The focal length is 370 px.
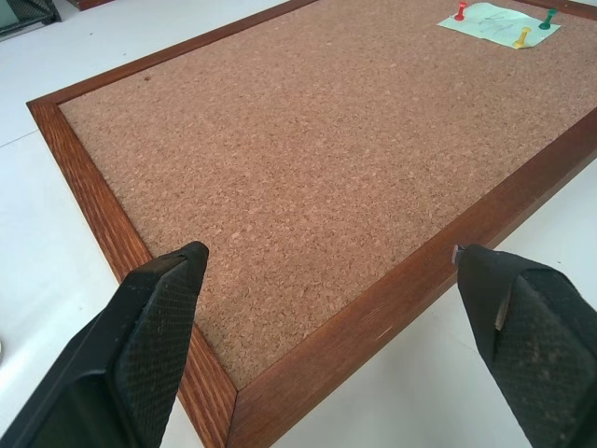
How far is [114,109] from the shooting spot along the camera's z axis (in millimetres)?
260

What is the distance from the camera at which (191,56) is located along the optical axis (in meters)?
0.303

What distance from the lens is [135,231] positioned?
0.599ft

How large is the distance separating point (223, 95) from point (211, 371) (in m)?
0.191

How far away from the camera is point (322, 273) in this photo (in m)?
0.157

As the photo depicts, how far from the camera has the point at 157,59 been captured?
306mm

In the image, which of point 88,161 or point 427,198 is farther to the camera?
point 88,161

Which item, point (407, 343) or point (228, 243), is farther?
point (228, 243)

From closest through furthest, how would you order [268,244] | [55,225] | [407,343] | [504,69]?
1. [407,343]
2. [268,244]
3. [55,225]
4. [504,69]

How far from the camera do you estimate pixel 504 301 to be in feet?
0.246

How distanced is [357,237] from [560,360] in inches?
4.29

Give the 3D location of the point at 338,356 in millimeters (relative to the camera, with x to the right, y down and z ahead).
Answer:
(14, 48, 134)

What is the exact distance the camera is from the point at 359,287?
0.151 metres

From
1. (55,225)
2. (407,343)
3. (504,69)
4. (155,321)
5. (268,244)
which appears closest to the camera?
(155,321)

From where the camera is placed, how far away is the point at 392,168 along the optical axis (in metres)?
0.193

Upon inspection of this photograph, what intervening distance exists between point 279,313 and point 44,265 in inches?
5.31

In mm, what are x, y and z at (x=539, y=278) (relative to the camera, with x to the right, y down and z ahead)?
(46, 10, 70)

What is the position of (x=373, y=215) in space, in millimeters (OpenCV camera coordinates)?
(35, -5, 174)

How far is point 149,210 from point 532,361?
0.176 metres

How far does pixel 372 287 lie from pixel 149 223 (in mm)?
114

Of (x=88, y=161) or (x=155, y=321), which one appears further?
(x=88, y=161)

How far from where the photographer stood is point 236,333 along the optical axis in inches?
5.63

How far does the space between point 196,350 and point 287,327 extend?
0.036 meters
